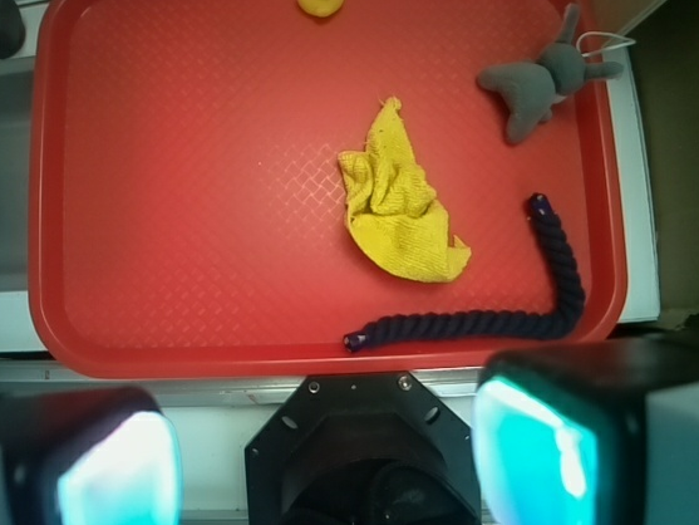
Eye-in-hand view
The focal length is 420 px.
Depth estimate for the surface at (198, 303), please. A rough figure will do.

11 inches

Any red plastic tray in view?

yes

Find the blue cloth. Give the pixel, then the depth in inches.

No blue cloth in view, so I can't say.

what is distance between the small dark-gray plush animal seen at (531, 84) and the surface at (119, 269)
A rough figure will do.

12 inches

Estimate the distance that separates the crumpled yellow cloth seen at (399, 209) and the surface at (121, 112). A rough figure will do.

8 inches

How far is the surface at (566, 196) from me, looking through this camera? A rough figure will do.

12 inches

